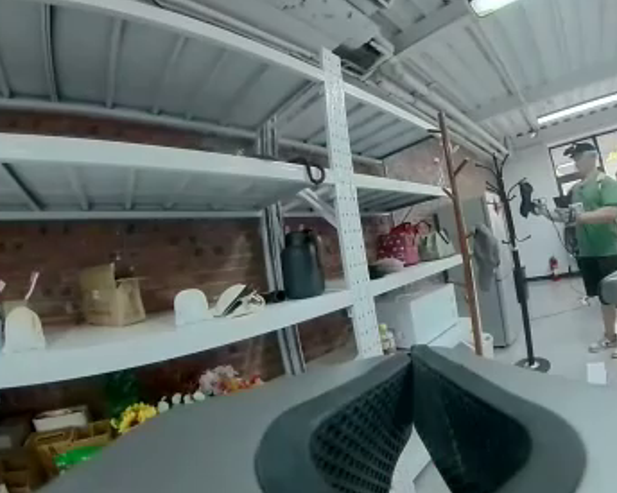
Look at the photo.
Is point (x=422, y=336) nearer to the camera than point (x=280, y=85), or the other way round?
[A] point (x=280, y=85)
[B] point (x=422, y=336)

A

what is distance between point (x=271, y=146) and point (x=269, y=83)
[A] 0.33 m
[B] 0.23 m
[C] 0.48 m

C

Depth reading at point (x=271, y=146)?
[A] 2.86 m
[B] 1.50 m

B

